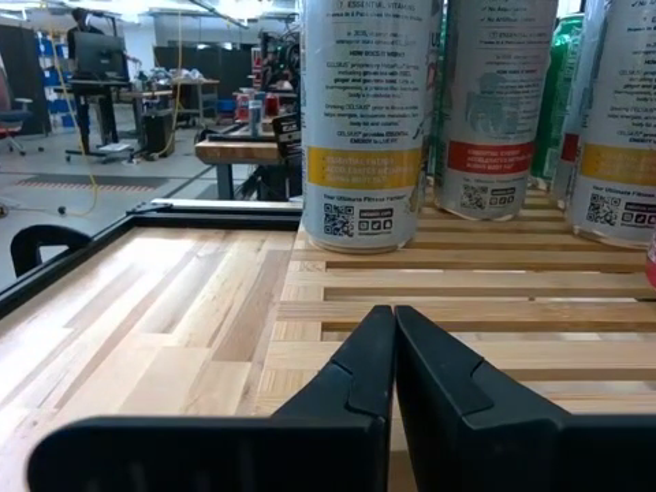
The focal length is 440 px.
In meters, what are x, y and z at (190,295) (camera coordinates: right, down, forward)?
(-0.164, 0.060, 0.541)

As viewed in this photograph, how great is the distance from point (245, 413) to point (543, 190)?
0.283 metres

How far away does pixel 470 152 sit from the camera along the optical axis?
24.8 centimetres

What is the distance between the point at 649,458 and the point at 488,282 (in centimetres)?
15.7

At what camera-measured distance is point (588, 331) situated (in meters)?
0.151

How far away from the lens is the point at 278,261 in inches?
25.18

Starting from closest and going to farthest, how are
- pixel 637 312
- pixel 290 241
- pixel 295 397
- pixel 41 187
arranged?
pixel 295 397 < pixel 637 312 < pixel 290 241 < pixel 41 187

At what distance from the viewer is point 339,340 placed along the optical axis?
0.477 feet

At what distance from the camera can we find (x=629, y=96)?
0.648 ft

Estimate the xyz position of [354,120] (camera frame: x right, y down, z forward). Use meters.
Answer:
(0.011, -0.052, 0.186)

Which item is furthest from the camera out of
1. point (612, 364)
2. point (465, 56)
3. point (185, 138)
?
point (185, 138)

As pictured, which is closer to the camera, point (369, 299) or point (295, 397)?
point (295, 397)

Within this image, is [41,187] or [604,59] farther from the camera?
[41,187]

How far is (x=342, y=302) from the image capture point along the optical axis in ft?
0.542

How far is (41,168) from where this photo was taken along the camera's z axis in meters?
5.042

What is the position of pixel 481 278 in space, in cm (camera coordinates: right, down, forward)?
(6.8, 1.4, 19.1)

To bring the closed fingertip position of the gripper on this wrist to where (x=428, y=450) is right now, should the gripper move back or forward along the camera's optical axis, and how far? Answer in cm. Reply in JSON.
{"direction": "back", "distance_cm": 3.5}

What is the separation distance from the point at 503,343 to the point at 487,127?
0.466 feet

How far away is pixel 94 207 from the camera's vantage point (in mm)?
3783

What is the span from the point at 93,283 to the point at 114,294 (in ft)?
0.158

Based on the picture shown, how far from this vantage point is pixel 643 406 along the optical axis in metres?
0.111

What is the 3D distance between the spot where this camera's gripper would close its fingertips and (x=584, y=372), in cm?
6.3

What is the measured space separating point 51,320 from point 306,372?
459 mm

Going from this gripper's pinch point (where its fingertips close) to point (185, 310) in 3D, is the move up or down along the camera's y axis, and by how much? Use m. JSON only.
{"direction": "down", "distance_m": 0.053}

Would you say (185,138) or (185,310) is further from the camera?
(185,138)

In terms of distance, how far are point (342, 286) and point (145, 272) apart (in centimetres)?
49.0

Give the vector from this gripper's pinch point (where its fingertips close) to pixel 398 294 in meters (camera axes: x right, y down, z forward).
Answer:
(0.011, -0.001, 0.066)
